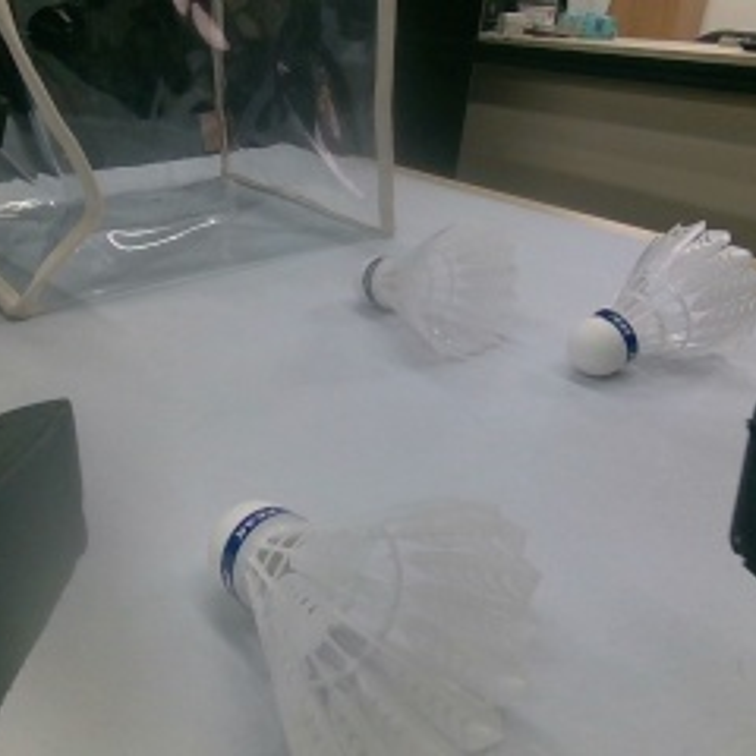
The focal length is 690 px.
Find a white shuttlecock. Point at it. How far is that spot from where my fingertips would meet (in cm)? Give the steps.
Where the fingertips would meet: at (399, 428), depth ≈ 11.2 cm
White shuttlecock: at (691, 307), depth ≈ 28.6 cm
Forward = object depth - fingertip depth = 28.6 - 11.2 = 17.4 cm
Right of the fingertips ≈ 13.7 cm
Down from the fingertips ≈ -3.8 cm
Straight-line distance = √(forward² + right² + down²) = √(17.4² + 13.7² + (-3.8)²) = 22.5 cm
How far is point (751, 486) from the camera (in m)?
0.09
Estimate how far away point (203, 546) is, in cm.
20.0
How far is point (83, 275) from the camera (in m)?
0.36
